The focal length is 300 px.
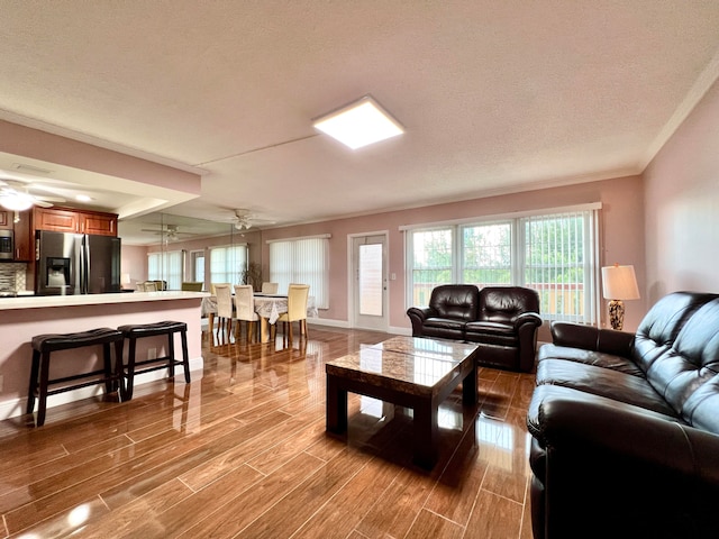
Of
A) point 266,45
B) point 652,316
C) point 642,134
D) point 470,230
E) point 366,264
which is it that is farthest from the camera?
point 366,264

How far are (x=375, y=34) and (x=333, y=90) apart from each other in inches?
22.2

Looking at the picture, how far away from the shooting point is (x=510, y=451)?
190 cm

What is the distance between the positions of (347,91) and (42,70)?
193 cm

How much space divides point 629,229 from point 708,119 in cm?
211

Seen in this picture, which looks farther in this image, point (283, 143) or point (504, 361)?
point (504, 361)

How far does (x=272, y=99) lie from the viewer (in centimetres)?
223

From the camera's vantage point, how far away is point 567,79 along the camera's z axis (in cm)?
203

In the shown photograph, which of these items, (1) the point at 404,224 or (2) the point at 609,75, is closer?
(2) the point at 609,75

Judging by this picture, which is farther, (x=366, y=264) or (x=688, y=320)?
(x=366, y=264)

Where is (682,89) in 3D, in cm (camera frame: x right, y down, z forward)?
(230, -128, 213)

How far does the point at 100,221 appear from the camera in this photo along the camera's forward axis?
5.05m

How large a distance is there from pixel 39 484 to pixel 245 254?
21.7ft

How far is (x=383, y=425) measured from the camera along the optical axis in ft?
7.41

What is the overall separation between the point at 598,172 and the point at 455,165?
1955 millimetres

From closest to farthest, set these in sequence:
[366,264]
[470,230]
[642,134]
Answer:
[642,134]
[470,230]
[366,264]

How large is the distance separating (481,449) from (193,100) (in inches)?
125

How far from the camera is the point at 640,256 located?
151 inches

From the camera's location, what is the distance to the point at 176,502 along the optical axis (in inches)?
57.6

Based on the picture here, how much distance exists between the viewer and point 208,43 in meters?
1.68

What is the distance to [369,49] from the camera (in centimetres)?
174

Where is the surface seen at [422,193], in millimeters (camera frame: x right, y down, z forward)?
(1040, -1242, 4906)

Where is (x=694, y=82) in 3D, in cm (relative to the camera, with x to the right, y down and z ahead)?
(230, -128, 205)
